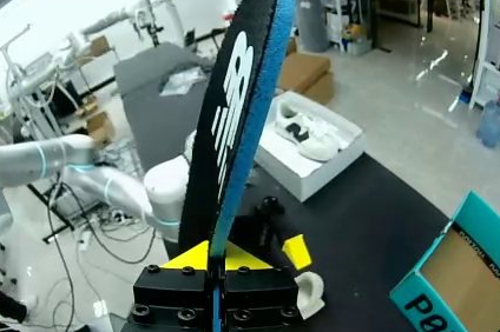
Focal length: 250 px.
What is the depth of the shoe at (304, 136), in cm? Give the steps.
Physical size ≈ 11.1 cm
Endpoints: (298, 149), (313, 119)
Apparent size = √((313 − 298)² + (149 − 119)²) = 34 px
Distance from the camera = focal length × physical size ÷ apparent size = 250 × 11.1 ÷ 34 = 81.6 cm
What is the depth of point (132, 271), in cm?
148.3
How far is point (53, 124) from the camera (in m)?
1.806
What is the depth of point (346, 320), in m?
0.405
